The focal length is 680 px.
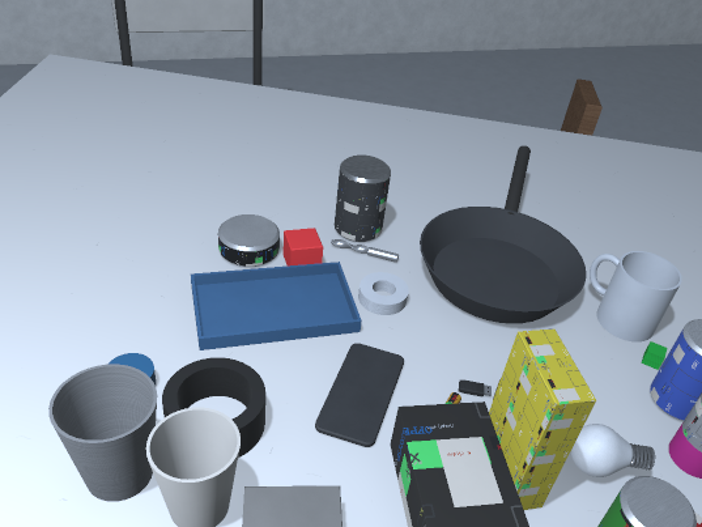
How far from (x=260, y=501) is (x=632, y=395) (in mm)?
485

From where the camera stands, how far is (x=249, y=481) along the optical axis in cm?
68.8

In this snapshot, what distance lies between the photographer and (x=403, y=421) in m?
0.682

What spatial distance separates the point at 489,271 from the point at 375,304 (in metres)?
0.202

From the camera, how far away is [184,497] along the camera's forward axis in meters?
0.589

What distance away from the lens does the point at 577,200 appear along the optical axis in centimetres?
118.0

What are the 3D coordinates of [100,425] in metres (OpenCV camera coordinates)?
(-0.247, 0.160, 0.677)

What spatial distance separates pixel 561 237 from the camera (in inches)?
39.74

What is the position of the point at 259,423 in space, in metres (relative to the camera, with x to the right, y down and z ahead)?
(-0.095, 0.167, 0.710)

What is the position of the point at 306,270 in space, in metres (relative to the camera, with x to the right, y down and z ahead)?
(-0.061, 0.009, 0.939)

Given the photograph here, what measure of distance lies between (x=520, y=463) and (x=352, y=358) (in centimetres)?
25.3

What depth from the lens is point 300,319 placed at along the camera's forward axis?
876mm

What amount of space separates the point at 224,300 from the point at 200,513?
1.087ft

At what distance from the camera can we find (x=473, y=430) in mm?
680

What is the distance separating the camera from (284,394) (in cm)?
78.1

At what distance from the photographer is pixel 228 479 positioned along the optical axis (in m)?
0.601
